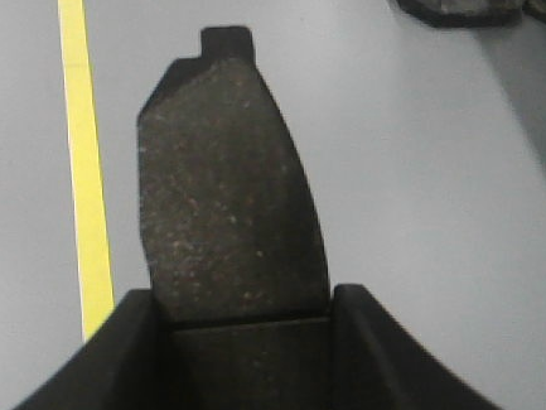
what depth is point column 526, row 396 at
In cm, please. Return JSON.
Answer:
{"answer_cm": 113.9}
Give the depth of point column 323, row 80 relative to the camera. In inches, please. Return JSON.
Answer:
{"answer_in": 55.3}
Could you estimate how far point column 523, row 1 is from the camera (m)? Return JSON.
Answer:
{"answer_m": 1.608}
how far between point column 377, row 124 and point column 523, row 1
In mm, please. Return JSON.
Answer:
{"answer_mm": 582}
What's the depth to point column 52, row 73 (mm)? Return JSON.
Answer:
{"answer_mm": 1248}
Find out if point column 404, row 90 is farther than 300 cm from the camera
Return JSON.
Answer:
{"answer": false}
